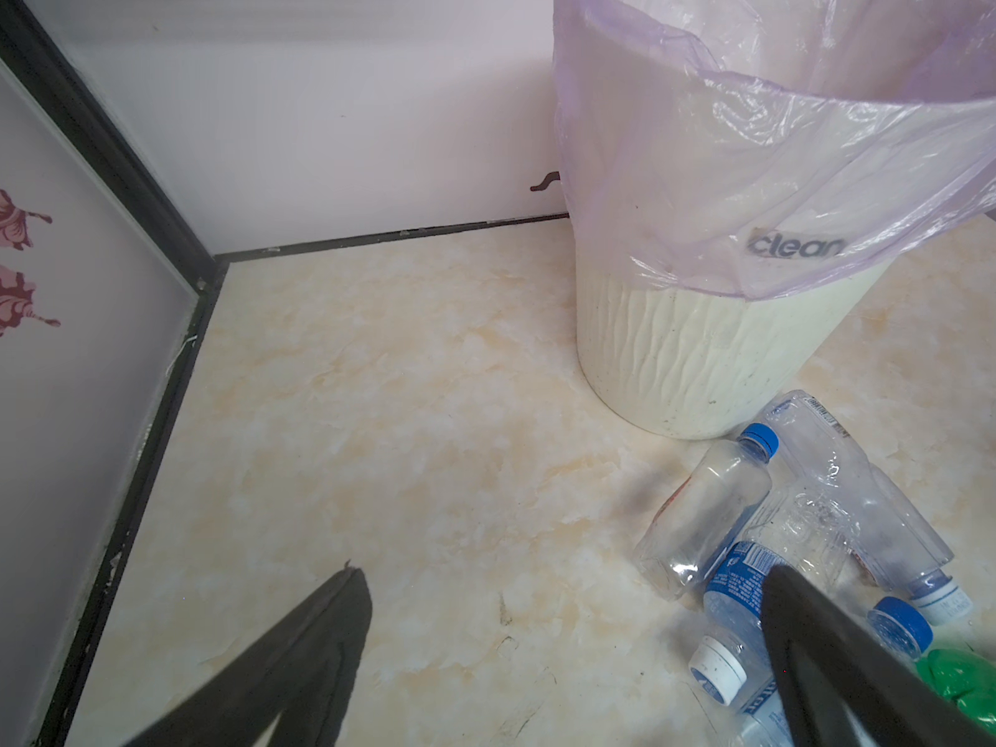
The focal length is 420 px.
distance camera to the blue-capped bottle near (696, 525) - 31.1 centimetres.
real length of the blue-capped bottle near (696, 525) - 16.7 centimetres.
